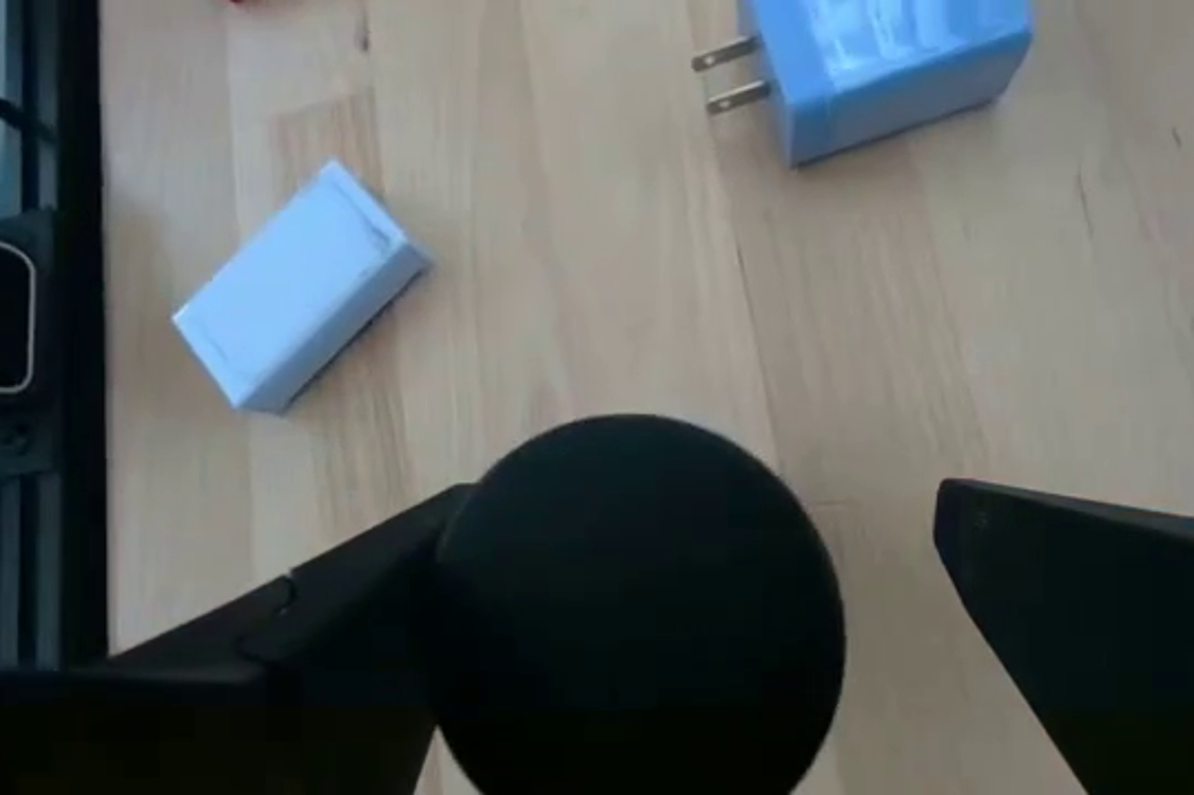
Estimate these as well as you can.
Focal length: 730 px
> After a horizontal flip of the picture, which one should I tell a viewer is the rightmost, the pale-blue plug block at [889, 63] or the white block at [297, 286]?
the white block
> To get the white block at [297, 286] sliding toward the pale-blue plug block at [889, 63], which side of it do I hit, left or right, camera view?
left
